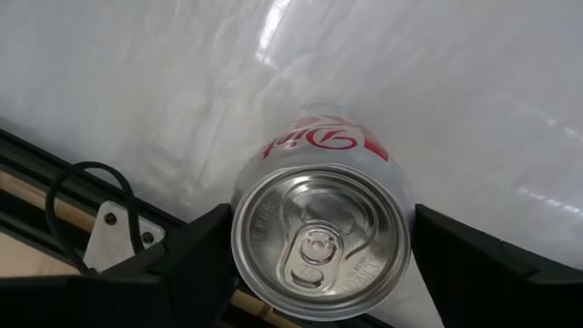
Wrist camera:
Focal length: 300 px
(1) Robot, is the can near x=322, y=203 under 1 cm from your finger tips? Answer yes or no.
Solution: no
